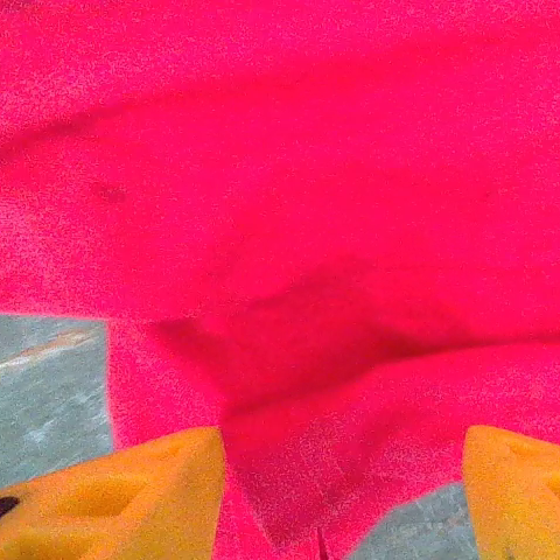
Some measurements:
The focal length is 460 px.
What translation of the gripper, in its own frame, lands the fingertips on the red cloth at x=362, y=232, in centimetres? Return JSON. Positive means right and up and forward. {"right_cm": 1, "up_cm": 3, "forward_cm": 5}
